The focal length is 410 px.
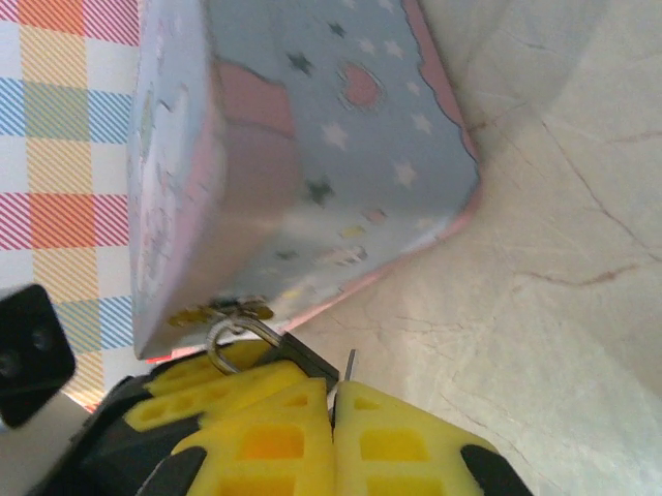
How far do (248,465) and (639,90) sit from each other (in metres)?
0.107

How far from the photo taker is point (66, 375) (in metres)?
0.155

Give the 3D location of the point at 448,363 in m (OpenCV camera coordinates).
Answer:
(0.041, 0.038, 0.136)

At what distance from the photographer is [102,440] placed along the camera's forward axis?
138 mm

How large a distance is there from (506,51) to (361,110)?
0.163 ft

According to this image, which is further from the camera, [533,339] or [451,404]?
[451,404]

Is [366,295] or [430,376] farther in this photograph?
[366,295]

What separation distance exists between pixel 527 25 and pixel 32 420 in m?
0.205

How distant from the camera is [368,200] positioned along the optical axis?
0.307 ft

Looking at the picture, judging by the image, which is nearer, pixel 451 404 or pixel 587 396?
pixel 587 396

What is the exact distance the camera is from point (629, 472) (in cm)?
9.2

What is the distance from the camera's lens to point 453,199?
108mm

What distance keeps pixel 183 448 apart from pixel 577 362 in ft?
0.306

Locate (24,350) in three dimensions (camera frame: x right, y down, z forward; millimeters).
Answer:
(-104, 35, 139)

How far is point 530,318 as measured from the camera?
0.111m

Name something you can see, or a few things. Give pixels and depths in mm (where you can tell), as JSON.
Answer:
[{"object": "pastel cartoon tin", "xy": [309, 155], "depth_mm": 85}, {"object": "silver shackle", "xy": [230, 336]}, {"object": "padlock", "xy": [306, 358], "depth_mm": 150}]

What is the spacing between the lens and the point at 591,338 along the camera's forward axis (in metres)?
0.098

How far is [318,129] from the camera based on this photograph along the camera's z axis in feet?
0.289
